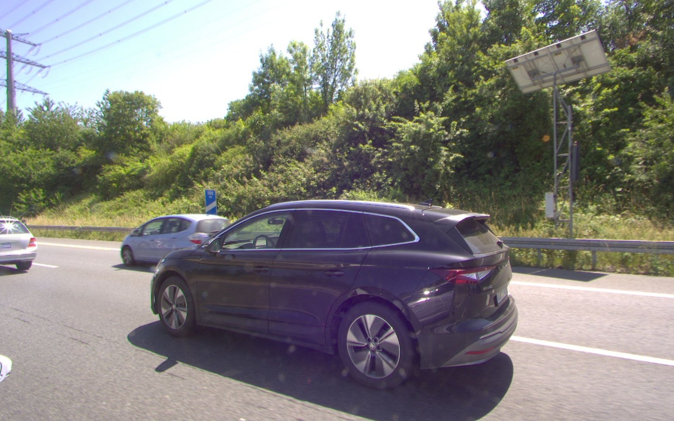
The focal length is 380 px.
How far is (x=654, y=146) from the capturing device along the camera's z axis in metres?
13.1

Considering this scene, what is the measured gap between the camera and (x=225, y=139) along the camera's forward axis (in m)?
28.8

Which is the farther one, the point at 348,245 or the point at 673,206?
the point at 673,206

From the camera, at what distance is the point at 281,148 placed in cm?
2441

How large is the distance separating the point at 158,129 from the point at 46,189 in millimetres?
13738

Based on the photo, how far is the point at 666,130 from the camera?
12.9 m

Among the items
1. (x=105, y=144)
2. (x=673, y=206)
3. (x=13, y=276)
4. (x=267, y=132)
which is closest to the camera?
(x=13, y=276)

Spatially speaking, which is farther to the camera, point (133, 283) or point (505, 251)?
point (133, 283)

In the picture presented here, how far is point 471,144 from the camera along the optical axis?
17.3 meters

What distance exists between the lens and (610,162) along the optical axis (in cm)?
1421

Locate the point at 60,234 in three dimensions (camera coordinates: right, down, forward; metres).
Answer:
(-19.26, 1.61, 27.08)

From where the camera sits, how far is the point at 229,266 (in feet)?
13.4

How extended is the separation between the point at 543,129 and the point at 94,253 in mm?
18927

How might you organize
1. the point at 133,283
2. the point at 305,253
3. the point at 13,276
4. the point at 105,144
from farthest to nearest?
the point at 105,144
the point at 13,276
the point at 133,283
the point at 305,253

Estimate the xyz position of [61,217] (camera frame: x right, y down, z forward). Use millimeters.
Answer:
(-23099, 530, 32559)

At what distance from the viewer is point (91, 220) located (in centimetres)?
2983

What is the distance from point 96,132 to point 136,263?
41.1 meters

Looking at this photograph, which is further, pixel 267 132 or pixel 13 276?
pixel 267 132

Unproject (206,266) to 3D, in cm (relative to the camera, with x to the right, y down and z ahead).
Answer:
(-152, 63, 449)

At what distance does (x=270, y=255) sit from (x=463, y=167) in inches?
601

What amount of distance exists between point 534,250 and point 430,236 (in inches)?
396

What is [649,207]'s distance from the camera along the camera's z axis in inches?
481

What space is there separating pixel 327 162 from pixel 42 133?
4297 cm
